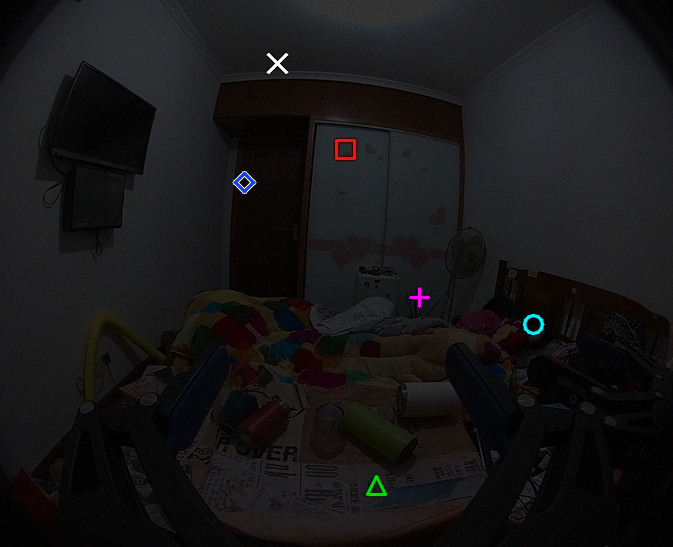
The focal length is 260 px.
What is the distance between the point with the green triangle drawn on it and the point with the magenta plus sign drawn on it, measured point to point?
~224 cm.
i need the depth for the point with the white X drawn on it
~181 cm.
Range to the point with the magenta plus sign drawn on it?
~244 cm.
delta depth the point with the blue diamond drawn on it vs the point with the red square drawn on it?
~57 cm.
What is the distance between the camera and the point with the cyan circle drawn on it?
~110 cm.
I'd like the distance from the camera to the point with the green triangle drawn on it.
~33 cm.
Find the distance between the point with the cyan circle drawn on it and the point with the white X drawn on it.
~287 cm.
